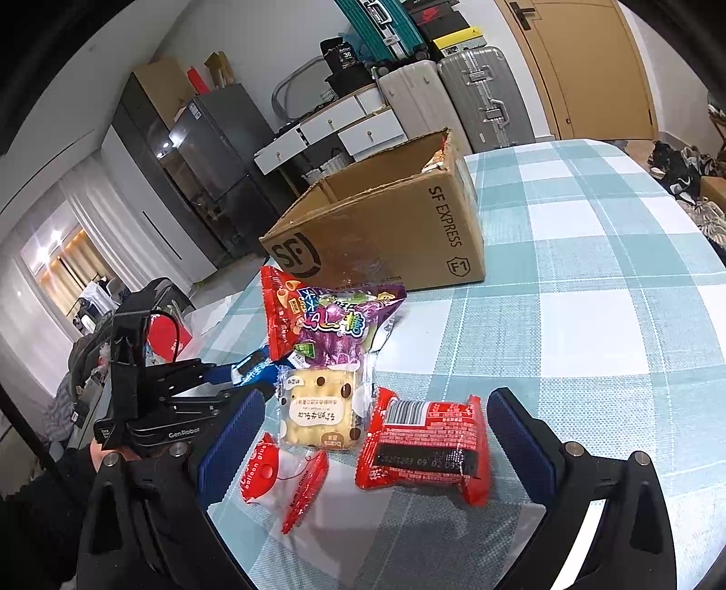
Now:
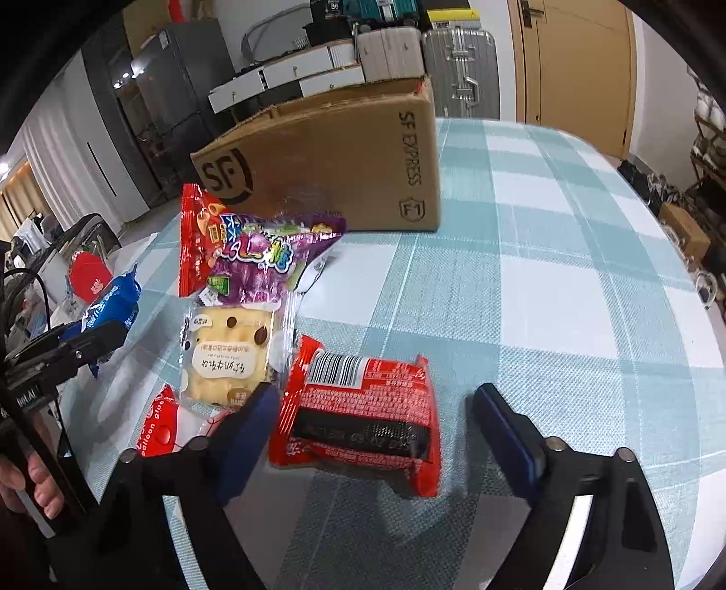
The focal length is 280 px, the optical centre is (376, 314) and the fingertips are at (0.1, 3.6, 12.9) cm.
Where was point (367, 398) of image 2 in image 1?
[429, 432]
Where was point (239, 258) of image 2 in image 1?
[321, 328]
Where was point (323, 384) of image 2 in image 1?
[396, 424]
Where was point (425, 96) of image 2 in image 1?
[447, 166]
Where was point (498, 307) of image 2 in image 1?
[539, 343]
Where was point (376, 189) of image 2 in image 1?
[425, 255]
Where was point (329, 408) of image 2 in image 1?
[401, 442]
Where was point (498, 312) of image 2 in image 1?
[539, 348]
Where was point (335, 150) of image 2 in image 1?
[383, 227]
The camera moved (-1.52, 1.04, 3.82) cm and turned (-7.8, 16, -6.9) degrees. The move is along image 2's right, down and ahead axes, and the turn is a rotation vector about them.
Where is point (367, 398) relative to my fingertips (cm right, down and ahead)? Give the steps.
Same point in image 1: (429, 432)
Lens distortion: too large to triangulate
Depth by eye ≈ 11.3 cm
Right of the camera = (x - centre x) * depth / focal length = (367 - 376) * 11.3 / 280 = -0.4 cm
Down from the camera = (y - centre y) * depth / focal length = (398 - 314) * 11.3 / 280 = 3.4 cm
Offset = (right, down, depth) - fingertips = (-0.4, 3.4, 11.3) - (0.1, 3.6, 12.9) = (-0.5, -0.2, -1.6) cm
Between the fingers? yes
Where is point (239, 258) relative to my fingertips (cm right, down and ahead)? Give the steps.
Same point in image 1: (321, 328)
Lens distortion: too large to triangulate
Depth by eye ≈ 17.6 cm
Right of the camera ≈ -9.5 cm
Down from the camera ≈ -3.9 cm
Offset = (right, down, depth) - fingertips = (-9.5, -3.9, 17.6) - (0.1, 3.6, 12.9) = (-9.6, -7.5, 4.7) cm
Between the fingers? no
